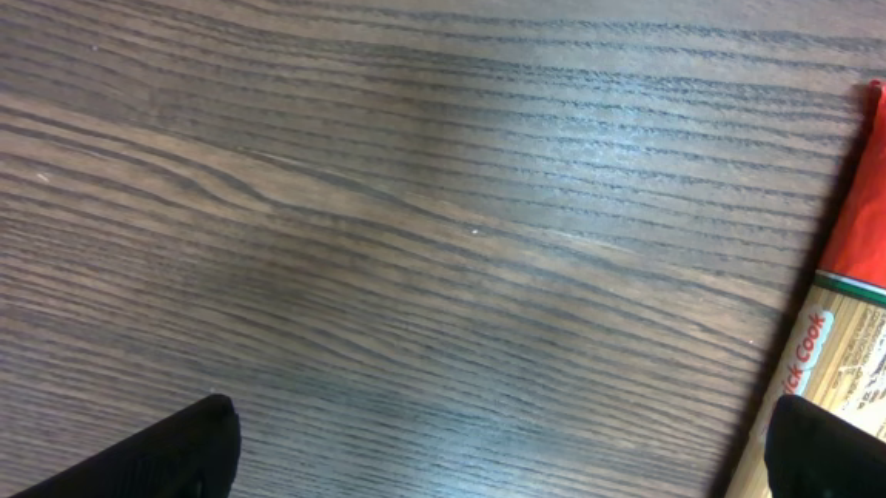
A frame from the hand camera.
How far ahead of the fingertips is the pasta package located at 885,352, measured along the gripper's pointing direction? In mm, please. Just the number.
63

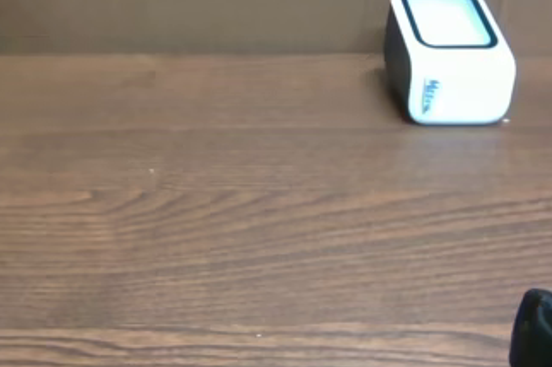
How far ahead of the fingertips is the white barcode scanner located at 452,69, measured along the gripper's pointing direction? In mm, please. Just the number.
364

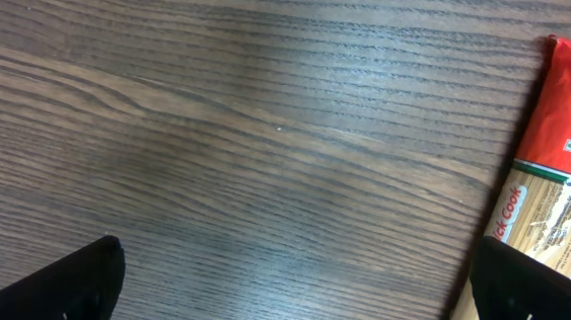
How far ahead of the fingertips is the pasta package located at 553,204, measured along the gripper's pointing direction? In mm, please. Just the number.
64

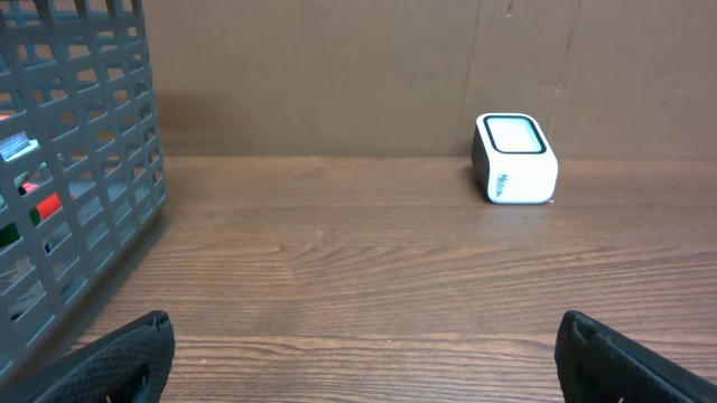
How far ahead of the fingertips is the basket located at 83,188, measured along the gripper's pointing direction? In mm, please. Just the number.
181

